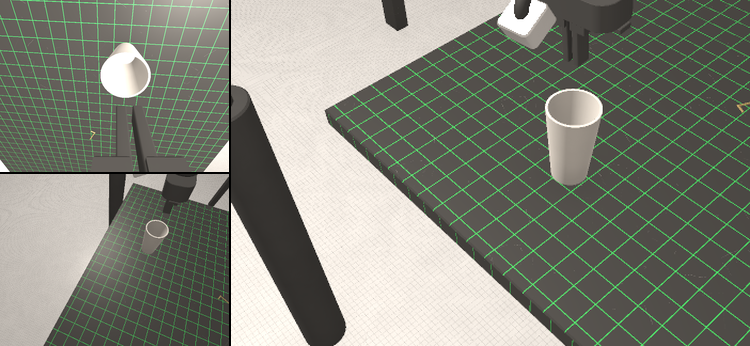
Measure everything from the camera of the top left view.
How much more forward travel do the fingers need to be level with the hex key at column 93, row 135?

Moving straight along its axis, the tool tip reaches the level of the hex key at column 93, row 135 after 19.0 cm.

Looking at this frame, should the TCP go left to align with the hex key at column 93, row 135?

yes

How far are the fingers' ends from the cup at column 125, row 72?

Distance from the claw tips to the cup at column 125, row 72 is estimated at 13.6 cm.

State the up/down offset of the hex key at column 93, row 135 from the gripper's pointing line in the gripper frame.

In the end effector frame, the vertical misalignment between the approach axis and the hex key at column 93, row 135 is 25.0 cm down.

